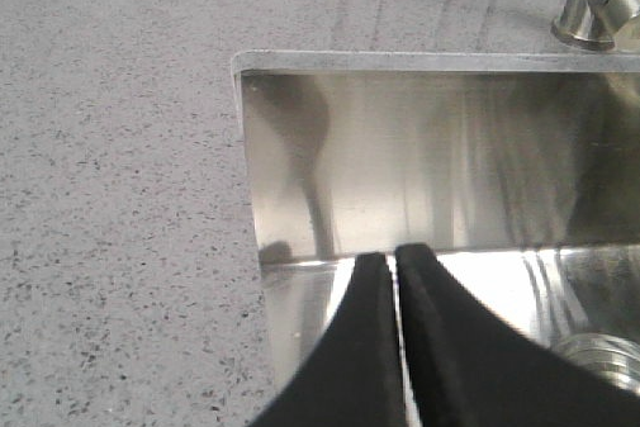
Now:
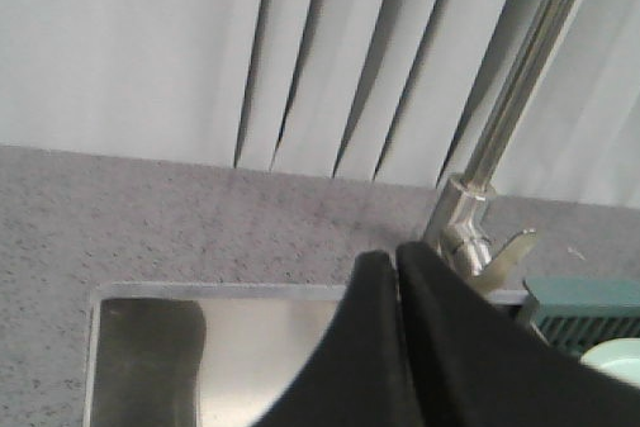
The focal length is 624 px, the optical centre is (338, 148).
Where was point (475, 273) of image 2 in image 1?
[634, 15]
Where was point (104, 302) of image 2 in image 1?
[242, 71]
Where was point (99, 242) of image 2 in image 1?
[229, 24]
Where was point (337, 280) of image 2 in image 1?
[476, 48]
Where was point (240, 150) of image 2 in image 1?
out of view
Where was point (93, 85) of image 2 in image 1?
out of view
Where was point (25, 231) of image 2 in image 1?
[158, 16]
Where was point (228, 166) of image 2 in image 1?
out of view
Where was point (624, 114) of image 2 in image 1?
out of view
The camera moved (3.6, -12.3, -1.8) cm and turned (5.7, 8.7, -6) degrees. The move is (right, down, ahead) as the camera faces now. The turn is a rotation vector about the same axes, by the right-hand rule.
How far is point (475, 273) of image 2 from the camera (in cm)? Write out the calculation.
In image 1: (634, 15)
Lens distortion: small
With the camera's turn undone = (634, 15) rotated by (-5.7, -8.7, 6) degrees = (530, 109)
Disparity in y = 109 - 273 = -164 px
Pixels from centre = 109 - 148 = -39 px
Depth = (focal length * move down - pixels from centre * move ahead) / disparity = (624 * (-12.3) - (-39) * (-1.8)) / (-164) = (-7675.2 - 70.2) / (-164) = -7745.4 / (-164) = 47.2 cm
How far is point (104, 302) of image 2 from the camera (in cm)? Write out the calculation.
In image 1: (242, 71)
Lens distortion: small
With the camera's turn undone = (242, 71) rotated by (-5.7, -8.7, 6) degrees = (149, 117)
Disparity in y = 117 - 302 = -185 px
Pixels from centre = 117 - 148 = -31 px
Depth = (focal length * move down - pixels from centre * move ahead) / disparity = (624 * (-12.3) - (-31) * (-1.8)) / (-185) = (-7675.2 - 55.8) / (-185) = -7731 / (-185) = 41.8 cm
